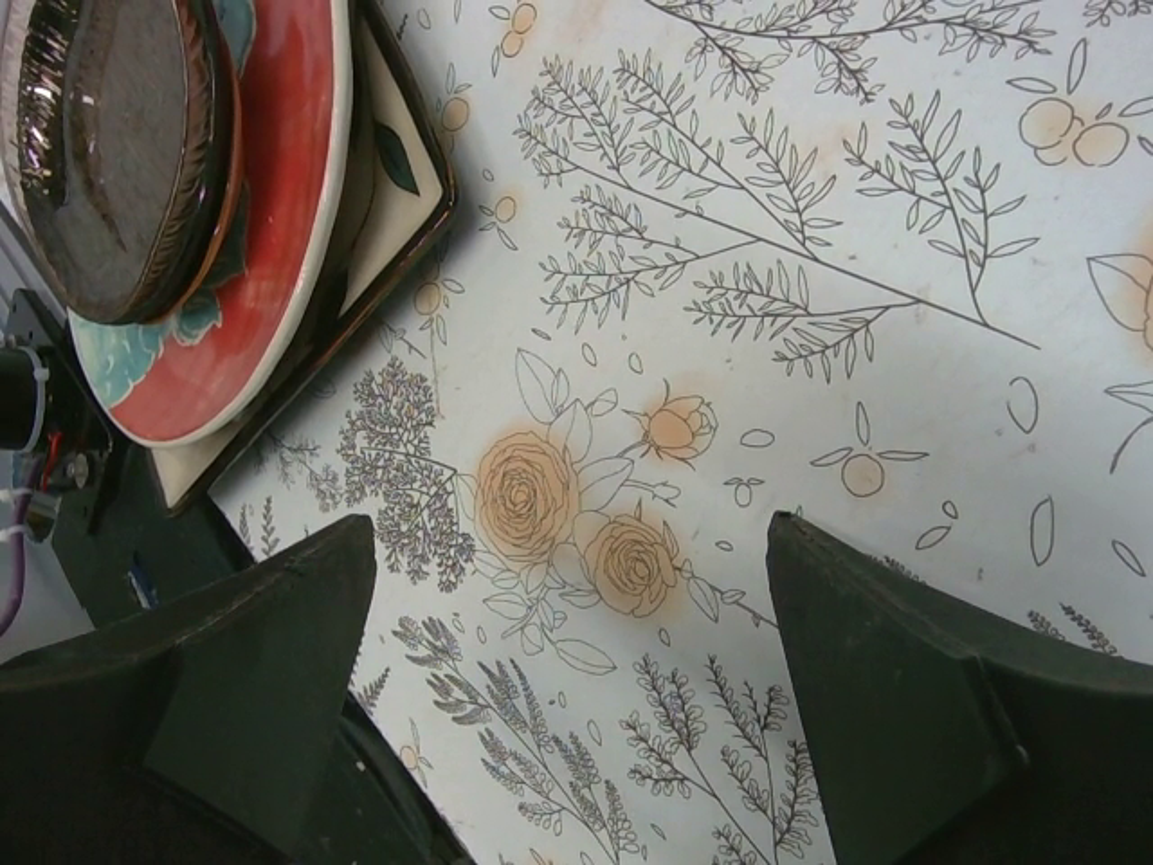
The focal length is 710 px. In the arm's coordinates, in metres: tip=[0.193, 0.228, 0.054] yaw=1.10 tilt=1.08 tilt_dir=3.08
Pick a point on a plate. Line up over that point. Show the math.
Plate: at (170, 379)
Going straight down, the gripper lands at: (668, 523)
Offset right in the image: about -0.213 m
Offset up in the image: about 0.053 m
Image right, in the arm's axes = (cos(yaw), sin(yaw)) = (cos(1.10), sin(1.10)) = (0.454, 0.891)
Image up, in the arm's axes = (-sin(yaw), cos(yaw)) = (-0.891, 0.454)
Move = offset right * image right + offset up * image up = -0.213 * (0.454, 0.891) + 0.053 * (-0.891, 0.454) = (-0.144, -0.166) m
Goal = tip + move = (0.193, 0.228) + (-0.144, -0.166) = (0.049, 0.062) m
Length of the move = sqrt((-0.144)^2 + (-0.166)^2) = 0.220 m
Already lined up (within 0.02 m)? 0.220 >= 0.02, so no
